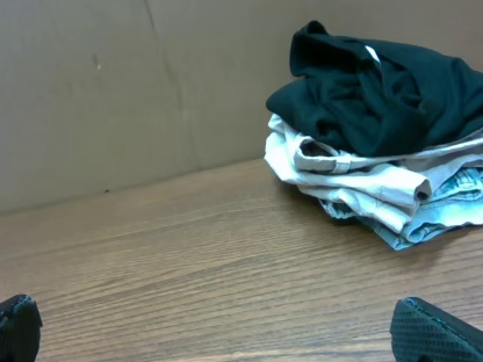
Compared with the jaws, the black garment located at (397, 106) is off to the right.
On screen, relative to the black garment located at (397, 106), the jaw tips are lower.
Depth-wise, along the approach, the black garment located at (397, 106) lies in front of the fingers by 0.263 m.
